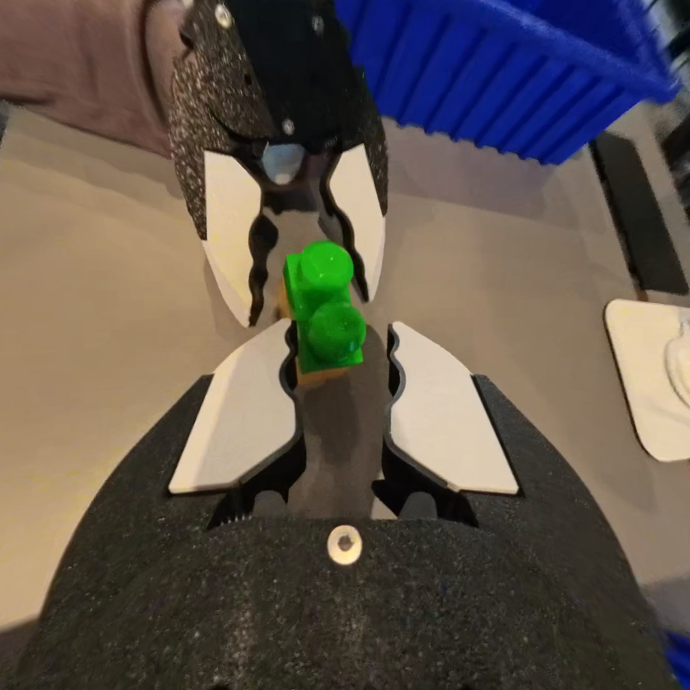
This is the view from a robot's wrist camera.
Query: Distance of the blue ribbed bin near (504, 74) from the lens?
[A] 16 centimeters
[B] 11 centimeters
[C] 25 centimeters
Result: C
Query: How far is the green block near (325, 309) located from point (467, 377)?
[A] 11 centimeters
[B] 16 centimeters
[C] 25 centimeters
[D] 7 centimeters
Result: D
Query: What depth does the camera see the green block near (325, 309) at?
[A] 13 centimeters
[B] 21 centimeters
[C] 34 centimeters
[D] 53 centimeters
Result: A
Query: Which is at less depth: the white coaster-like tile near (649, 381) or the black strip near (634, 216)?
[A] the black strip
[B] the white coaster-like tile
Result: B
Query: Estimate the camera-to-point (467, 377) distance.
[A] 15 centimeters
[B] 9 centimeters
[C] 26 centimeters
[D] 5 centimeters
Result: B
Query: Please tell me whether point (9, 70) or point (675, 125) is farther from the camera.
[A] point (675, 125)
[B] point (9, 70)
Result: A
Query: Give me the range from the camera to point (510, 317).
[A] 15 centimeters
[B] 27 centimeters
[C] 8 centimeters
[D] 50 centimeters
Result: B
